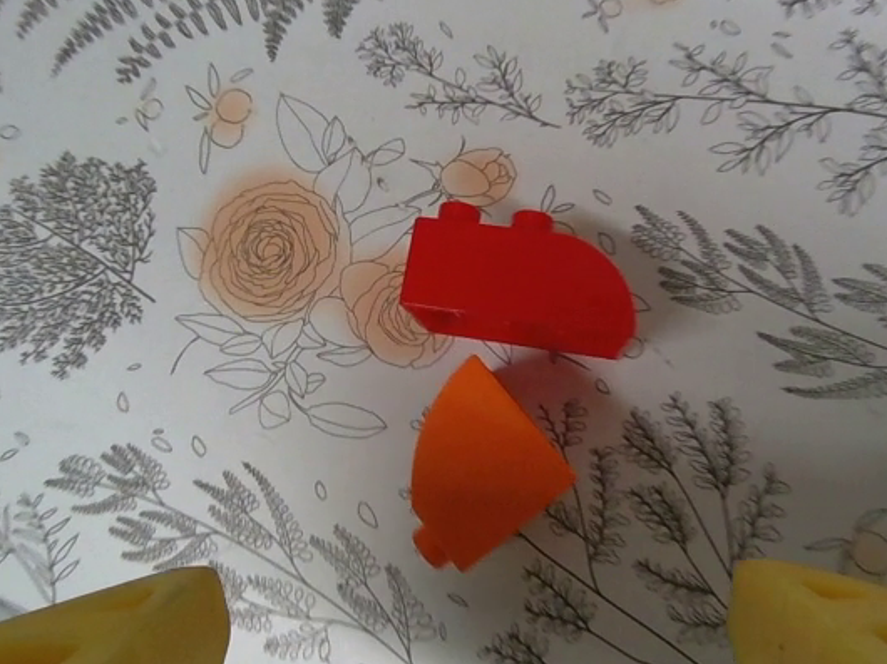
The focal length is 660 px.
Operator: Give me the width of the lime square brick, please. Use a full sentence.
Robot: I don't see a lime square brick.
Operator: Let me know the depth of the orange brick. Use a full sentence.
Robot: In this image, the depth of the orange brick is roughly 125 millimeters.
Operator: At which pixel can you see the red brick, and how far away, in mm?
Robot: (516, 286), 130 millimeters
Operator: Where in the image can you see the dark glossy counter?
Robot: I don't see a dark glossy counter.
